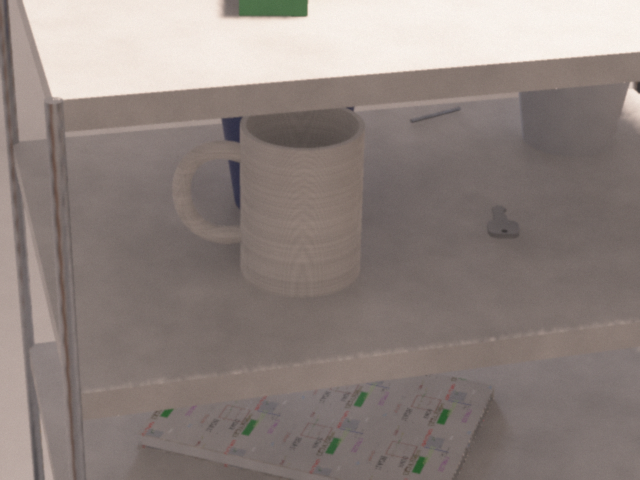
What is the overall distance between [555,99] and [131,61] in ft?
1.159

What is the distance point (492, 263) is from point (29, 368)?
0.372 metres

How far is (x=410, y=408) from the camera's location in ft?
3.297

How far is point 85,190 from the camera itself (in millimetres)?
952

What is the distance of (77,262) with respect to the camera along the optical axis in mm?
871

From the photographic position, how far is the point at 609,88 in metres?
0.984

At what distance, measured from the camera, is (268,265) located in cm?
83.8

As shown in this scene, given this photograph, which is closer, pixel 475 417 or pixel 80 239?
pixel 80 239

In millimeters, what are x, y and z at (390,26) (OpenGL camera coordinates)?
(35, 105, -774)

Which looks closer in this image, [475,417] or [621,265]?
[621,265]

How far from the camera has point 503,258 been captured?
885mm

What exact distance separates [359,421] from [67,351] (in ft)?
0.976

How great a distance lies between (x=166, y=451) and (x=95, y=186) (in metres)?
0.170

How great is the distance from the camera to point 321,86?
2.342ft

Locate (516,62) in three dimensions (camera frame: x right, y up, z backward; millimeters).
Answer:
(92, 83, -735)

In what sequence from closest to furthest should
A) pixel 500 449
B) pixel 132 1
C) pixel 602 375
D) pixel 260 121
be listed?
pixel 132 1
pixel 260 121
pixel 500 449
pixel 602 375

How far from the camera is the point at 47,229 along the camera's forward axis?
90.5 cm
